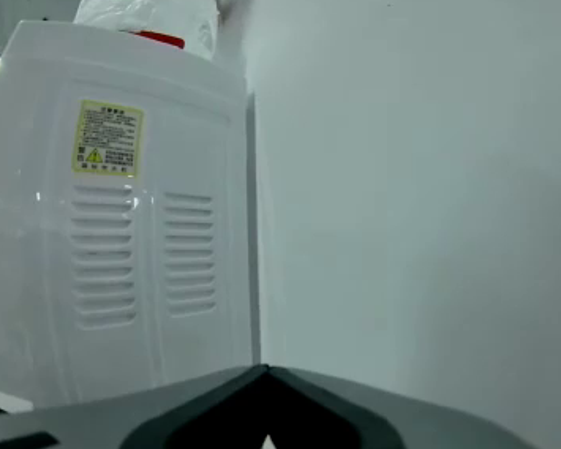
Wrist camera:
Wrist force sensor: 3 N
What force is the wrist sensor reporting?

The wrist sensor is reporting 3 N.

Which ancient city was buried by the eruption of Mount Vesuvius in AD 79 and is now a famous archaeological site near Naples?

The city was Pompeii.

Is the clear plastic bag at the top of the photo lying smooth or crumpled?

It is crumpled.

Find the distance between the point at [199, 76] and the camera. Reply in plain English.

Roughly 24.9 cm.

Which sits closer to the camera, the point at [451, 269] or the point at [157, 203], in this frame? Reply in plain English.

Looks like the point at [451, 269].

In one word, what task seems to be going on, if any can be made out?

Unclear

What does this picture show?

A white plastic appliance panel with slotted vents and a yellow-edged label stands beside a plain pale surface, with part of a dark gripper at the bottom.

